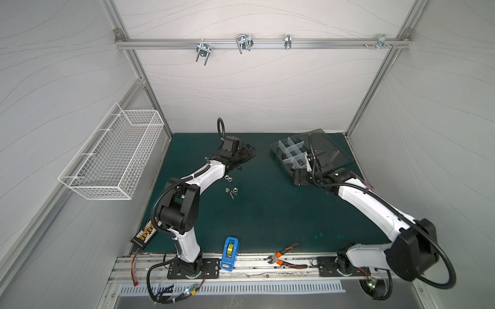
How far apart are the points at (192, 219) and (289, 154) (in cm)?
70.8
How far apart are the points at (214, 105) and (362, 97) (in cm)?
85.2
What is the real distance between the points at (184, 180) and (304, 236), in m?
0.60
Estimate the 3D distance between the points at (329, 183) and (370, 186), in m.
0.54
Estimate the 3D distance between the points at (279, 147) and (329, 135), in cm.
34.8
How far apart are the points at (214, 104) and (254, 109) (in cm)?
23.8
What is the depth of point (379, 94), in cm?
99.8
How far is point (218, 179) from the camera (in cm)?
66.3
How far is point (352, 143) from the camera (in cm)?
127.3
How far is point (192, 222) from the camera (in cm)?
51.3
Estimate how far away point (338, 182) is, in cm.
56.6
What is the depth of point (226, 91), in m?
1.02
